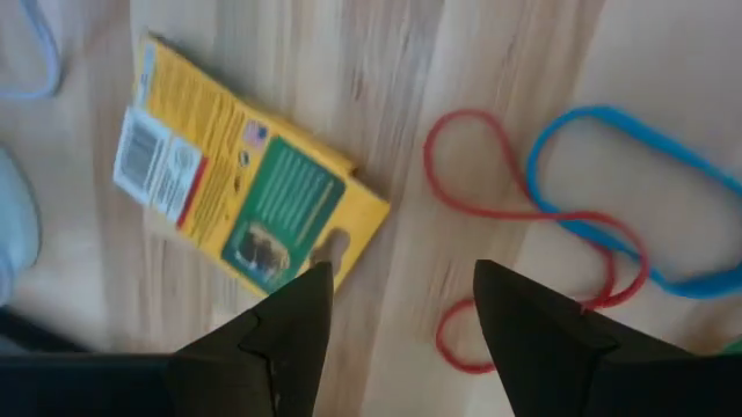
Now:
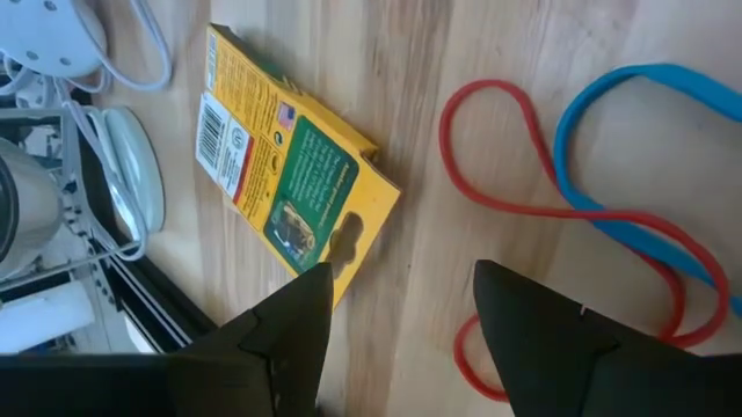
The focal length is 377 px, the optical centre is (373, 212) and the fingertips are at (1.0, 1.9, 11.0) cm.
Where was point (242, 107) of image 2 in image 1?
[192, 124]
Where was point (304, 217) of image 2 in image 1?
[276, 236]
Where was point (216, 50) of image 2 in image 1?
[154, 61]
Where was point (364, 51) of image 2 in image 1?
[341, 77]
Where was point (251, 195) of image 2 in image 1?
[202, 218]
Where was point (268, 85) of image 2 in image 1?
[232, 103]
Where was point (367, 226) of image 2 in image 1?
[354, 239]
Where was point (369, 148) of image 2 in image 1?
[352, 167]
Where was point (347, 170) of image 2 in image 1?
[331, 188]
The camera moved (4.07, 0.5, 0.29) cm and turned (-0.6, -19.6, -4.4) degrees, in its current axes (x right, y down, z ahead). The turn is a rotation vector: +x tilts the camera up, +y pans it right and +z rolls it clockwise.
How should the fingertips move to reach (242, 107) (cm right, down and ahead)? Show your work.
In image 1: (192, 124)
Lens distortion: small
Without the rotation = (192, 124) rotated by (0.6, 19.6, 4.4) degrees = (339, 120)
Shift in x = 339 − 242 = 97 px
Pixels from centre = 339 − 373 = -34 px
Depth = (focal length × move right − pixels from centre × move ahead) ÷ shift = (377 × 4.07 − (-34) × 0.29) ÷ 97 = (1534.39 − (-9.86)) ÷ 97 = 1544.25 ÷ 97 = 15.9 cm
Right of the camera = (x − centre x) × depth ÷ focal length = (242 − 373) × 15.9 ÷ 377 = -5.5 cm
Down from the camera = (y − centre y) × depth ÷ focal length = (107 − 212) × 15.9 ÷ 377 = -4.4 cm
From the fingertips = (right, down, depth) − fingertips = (-5.5, -4.4, 15.9) − (1.0, 1.9, 11.0) = (-6.5, -6.3, 4.9) cm
Between the fingers? no
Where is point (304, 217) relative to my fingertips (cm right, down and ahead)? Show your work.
In image 1: (276, 236)
Lens distortion: small
Without the rotation = (276, 236) rotated by (0.6, 19.6, 4.4) degrees = (406, 229)
Shift in x = 406 − 304 = 102 px
Pixels from centre = 406 − 373 = 33 px
Depth = (focal length × move right − pixels from centre × move ahead) ÷ shift = (377 × 4.07 − 33 × 0.29) ÷ 102 = (1534.39 − 9.57) ÷ 102 = 1524.82 ÷ 102 = 14.9 cm
Right of the camera = (x − centre x) × depth ÷ focal length = (304 − 373) × 14.9 ÷ 377 = -2.7 cm
Down from the camera = (y − centre y) × depth ÷ focal length = (217 − 212) × 14.9 ÷ 377 = 0.2 cm
From the fingertips = (right, down, depth) − fingertips = (-2.7, 0.2, 14.9) − (1.0, 1.9, 11.0) = (-3.7, -1.7, 3.9) cm
Between the fingers? no
